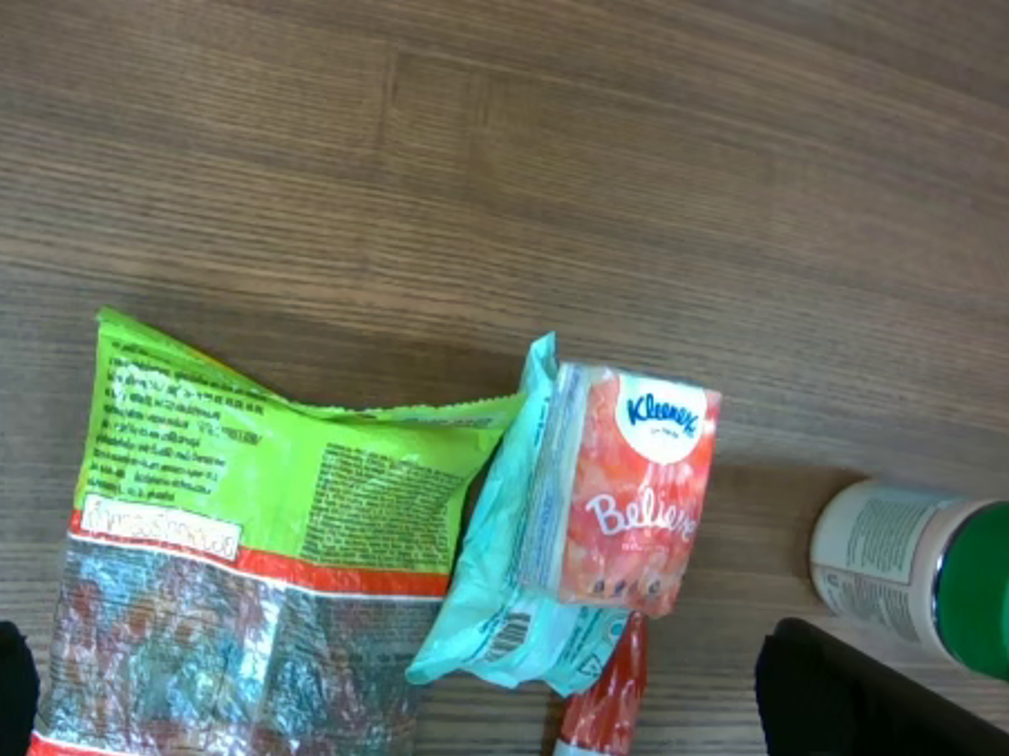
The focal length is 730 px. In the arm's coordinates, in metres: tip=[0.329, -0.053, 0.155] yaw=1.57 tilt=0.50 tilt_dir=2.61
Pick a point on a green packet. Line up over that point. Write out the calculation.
Green packet: at (267, 511)
Spot straight below the gripper: (279, 495)
Gap right in the picture ~ -0.004 m
Gap up in the picture ~ -0.005 m
Picture right, in the arm's axes = (cos(yaw), sin(yaw)) = (cos(1.57), sin(1.57)) = (0.001, 1.000)
Picture up, in the arm's axes = (-sin(yaw), cos(yaw)) = (-1.000, 0.001)
Move = gap right * picture right + gap up * picture up = -0.004 * (0.001, 1.000) + (-0.005) * (-1.000, 0.001) = (0.005, -0.004) m
New position = tip + move = (0.329, -0.053) + (0.005, -0.004) = (0.334, -0.057) m
Length of the move = sqrt(0.005**2 + (-0.004)**2) = 0.006 m
Already lined up (within 0.02 m)? 0.006 < 0.02, so yes
